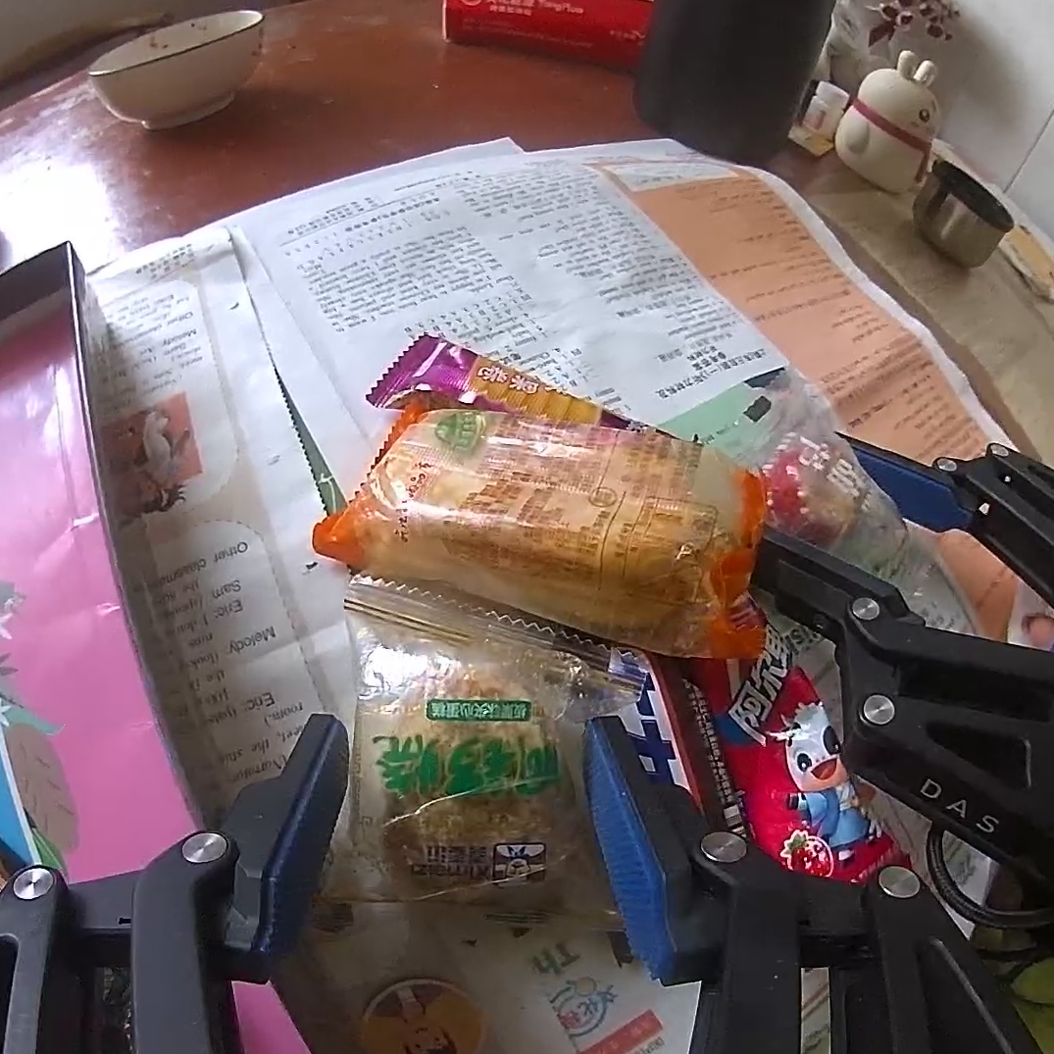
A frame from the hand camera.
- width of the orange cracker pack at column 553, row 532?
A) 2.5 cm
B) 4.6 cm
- B
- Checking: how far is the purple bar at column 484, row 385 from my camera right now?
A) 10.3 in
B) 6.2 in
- B
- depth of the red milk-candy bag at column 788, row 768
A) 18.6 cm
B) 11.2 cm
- B
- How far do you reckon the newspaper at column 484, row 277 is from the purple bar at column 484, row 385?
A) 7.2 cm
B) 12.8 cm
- A
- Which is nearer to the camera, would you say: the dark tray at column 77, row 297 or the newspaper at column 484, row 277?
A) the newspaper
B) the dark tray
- B
